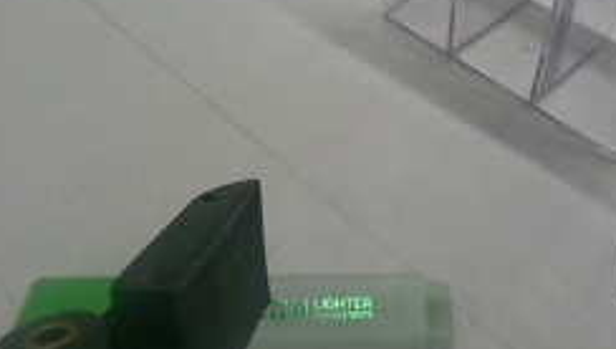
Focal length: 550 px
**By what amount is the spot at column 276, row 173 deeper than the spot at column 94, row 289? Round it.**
About 4 cm

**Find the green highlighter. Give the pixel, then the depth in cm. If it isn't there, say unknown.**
column 349, row 319, 15 cm

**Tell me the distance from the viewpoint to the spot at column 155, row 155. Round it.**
About 22 cm

